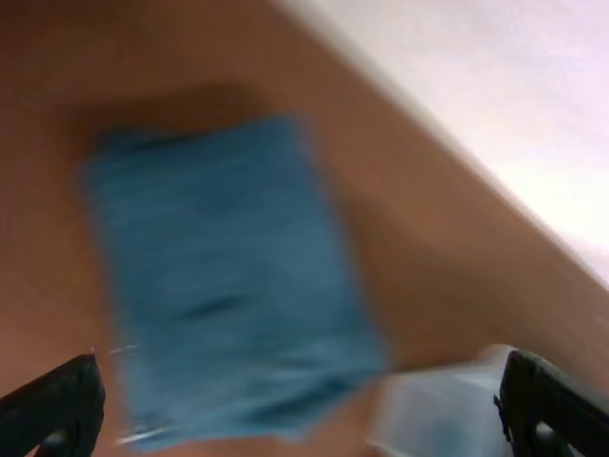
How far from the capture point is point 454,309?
0.444m

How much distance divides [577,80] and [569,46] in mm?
38

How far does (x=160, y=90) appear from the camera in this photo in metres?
0.365

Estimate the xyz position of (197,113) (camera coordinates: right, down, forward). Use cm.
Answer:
(-9.8, -10.5, 37.6)

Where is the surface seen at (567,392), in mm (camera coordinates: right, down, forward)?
(47, 30, 73)

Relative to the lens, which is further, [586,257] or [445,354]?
[586,257]

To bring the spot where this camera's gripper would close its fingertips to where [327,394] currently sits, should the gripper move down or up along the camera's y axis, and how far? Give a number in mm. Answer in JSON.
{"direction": "down", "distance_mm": 94}

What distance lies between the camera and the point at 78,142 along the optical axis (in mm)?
323

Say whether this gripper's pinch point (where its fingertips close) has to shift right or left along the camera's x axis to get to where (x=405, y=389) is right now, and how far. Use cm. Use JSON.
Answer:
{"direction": "right", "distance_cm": 9.5}

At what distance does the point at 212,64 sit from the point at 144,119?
0.094 metres

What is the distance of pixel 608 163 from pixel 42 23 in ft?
1.878

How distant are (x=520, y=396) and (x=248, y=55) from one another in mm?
406

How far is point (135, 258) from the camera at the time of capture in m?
0.265

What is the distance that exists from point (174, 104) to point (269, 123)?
0.090 meters

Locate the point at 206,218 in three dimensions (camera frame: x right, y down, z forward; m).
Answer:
(-0.070, -0.007, 0.292)

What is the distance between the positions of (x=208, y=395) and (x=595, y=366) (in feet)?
1.683

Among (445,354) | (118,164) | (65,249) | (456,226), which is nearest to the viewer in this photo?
(118,164)

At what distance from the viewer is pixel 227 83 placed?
0.398 metres

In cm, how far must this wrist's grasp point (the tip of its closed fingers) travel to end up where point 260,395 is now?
19.8

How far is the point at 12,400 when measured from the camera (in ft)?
0.231

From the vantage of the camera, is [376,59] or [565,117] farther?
[376,59]

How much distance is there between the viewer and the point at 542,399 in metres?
0.079

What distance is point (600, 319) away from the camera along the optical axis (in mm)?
551

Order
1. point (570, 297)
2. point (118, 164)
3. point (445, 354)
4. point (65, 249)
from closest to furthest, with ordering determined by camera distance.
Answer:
1. point (118, 164)
2. point (65, 249)
3. point (445, 354)
4. point (570, 297)

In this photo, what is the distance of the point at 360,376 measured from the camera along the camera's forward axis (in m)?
0.359

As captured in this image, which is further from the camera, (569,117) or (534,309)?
(534,309)

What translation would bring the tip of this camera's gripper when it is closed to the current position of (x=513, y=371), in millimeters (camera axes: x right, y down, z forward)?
(47, -2, -4)
